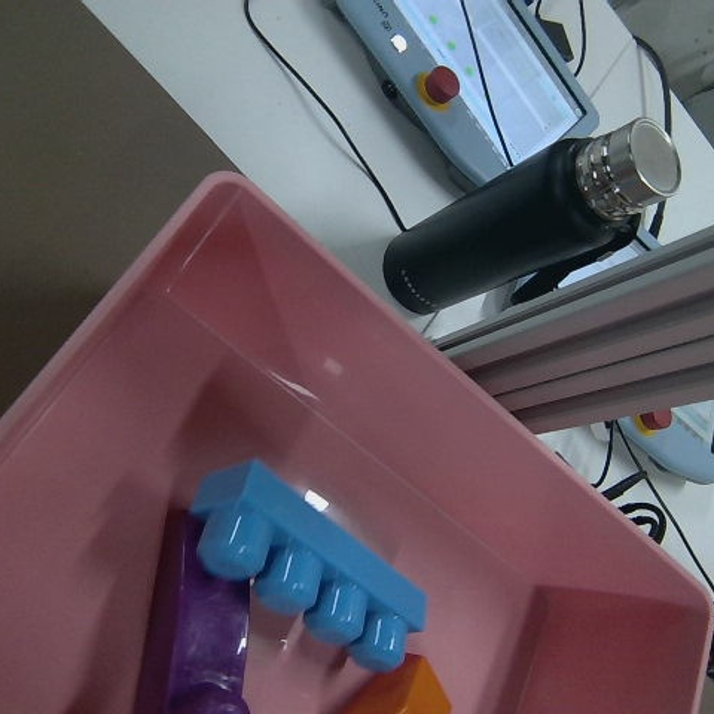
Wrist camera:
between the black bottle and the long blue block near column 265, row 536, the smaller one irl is the long blue block.
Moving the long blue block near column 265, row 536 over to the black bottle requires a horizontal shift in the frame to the right.
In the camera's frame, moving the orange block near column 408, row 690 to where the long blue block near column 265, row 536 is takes 62 mm left, 83 mm up and 40 mm back.
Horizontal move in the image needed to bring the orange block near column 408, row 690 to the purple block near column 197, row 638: left.
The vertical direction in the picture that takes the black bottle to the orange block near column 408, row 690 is down.
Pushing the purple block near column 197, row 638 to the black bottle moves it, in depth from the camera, farther
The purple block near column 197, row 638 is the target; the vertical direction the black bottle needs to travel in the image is down.
